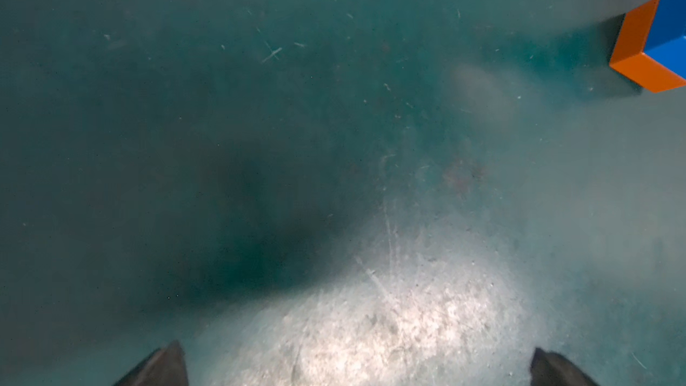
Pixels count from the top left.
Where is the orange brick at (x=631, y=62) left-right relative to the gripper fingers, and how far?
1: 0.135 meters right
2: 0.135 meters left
1
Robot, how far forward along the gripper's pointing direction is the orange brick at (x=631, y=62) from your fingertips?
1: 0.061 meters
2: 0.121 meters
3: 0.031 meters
2
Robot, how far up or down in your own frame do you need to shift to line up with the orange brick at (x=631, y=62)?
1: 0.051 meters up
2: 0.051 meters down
1
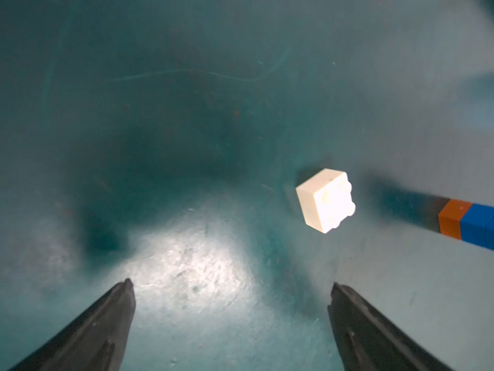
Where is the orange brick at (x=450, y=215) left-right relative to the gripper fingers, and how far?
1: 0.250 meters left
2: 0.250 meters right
2
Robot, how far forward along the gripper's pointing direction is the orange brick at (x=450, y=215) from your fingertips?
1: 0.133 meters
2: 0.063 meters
1
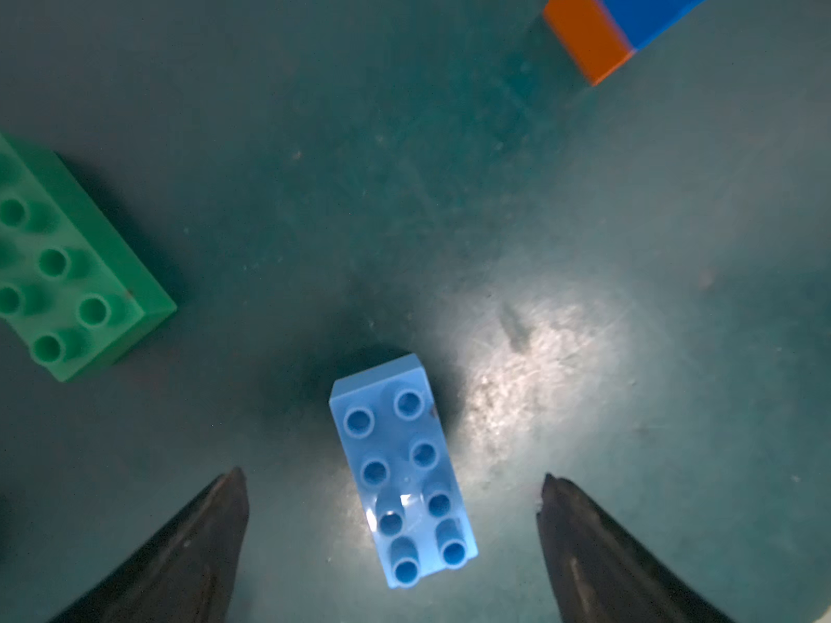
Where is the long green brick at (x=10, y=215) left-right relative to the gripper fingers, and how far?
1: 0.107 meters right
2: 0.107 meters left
2
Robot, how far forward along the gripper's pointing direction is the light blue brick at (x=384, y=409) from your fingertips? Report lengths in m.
0.020 meters
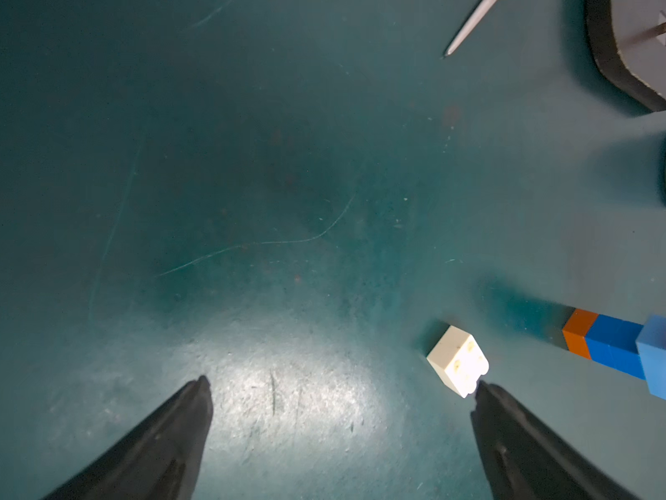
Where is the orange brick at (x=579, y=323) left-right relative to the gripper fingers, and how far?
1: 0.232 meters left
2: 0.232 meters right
2
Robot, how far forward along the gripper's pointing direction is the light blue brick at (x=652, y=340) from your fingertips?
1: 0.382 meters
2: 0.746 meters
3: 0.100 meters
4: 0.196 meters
3
